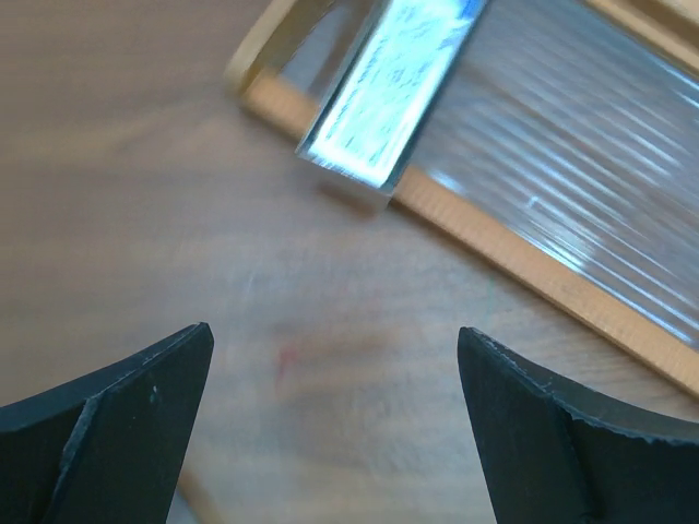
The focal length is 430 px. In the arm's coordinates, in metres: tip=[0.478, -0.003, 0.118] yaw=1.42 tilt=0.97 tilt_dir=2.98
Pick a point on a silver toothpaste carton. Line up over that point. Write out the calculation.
Silver toothpaste carton: pixel (388, 82)
Spot straight below the gripper: (335, 330)
Offset right in the picture ≈ 0.023 m
Offset up in the picture ≈ 0.114 m
Picture right, in the arm's axes = (cos(yaw), sin(yaw)) = (cos(1.42), sin(1.42)) = (0.150, 0.989)
Picture up, in the arm's axes = (-sin(yaw), cos(yaw)) = (-0.989, 0.150)
Move = offset right × picture right + offset up × picture up = 0.023 × (0.150, 0.989) + 0.114 × (-0.989, 0.150) = (-0.109, 0.040) m
Goal = tip + move = (0.478, -0.003) + (-0.109, 0.040) = (0.369, 0.037) m
Length of the move = √((-0.109)² + 0.040²) = 0.116 m
Lined up before the move (within 0.02 m)? 0.116 ≥ 0.02, so no
